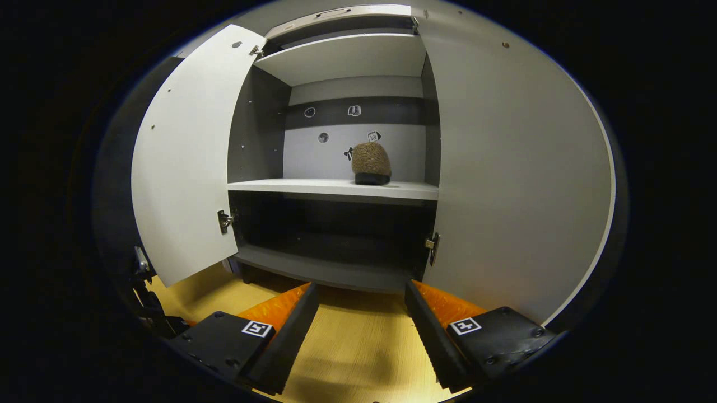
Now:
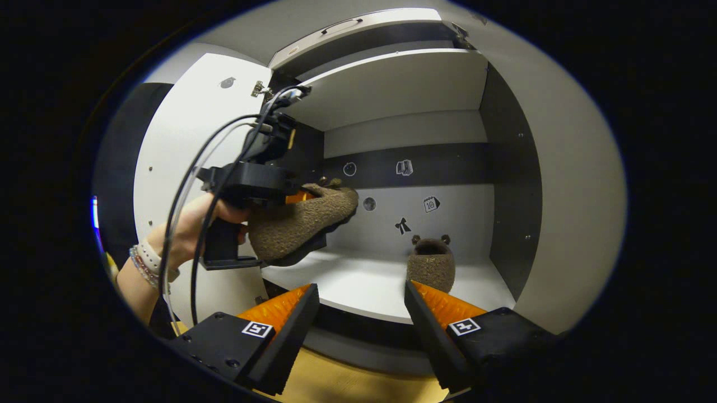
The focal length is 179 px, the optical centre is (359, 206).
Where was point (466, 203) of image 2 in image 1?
[402, 137]
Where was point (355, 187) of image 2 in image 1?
[313, 125]
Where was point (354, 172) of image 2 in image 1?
[313, 114]
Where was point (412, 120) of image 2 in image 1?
[365, 79]
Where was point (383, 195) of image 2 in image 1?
[335, 130]
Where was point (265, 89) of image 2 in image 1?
[259, 51]
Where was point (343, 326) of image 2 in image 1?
[299, 244]
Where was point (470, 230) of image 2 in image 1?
[406, 158]
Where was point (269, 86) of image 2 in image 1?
[262, 49]
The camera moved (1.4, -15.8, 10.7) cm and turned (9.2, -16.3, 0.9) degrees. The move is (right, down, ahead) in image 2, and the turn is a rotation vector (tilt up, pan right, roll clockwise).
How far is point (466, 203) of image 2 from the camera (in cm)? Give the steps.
Match in image 1: (402, 137)
Lens distortion: too large to triangulate
Depth ≈ 37.7 cm
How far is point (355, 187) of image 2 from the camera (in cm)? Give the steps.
Match in image 1: (313, 125)
Lens distortion: too large to triangulate
Depth ≈ 51.3 cm
